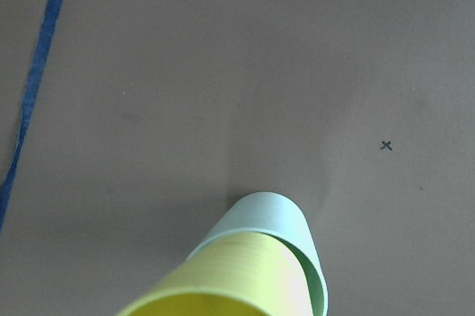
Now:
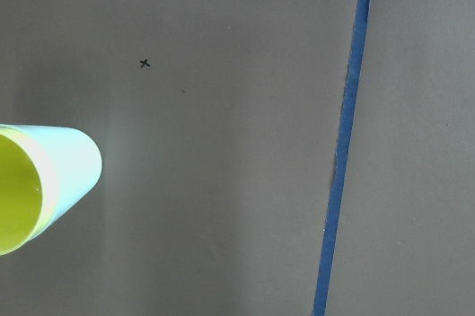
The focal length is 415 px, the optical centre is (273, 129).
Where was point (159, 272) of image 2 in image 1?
out of view
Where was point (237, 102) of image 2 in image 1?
out of view
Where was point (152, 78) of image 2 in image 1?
[389, 164]
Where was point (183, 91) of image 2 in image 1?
[421, 188]
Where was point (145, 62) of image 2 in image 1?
[387, 144]
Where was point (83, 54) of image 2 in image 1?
[317, 116]
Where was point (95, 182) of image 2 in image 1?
hidden
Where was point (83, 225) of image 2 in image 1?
hidden
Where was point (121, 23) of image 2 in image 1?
[374, 93]
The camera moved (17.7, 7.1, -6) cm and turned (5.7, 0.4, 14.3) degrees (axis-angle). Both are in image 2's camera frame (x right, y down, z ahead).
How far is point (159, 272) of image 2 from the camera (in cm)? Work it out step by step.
Match in image 1: out of view, so can't triangulate
Depth by eye ≈ 34.6 cm
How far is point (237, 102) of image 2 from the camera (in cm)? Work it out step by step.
Match in image 1: out of view, so can't triangulate
Depth by eye ≈ 33.0 cm
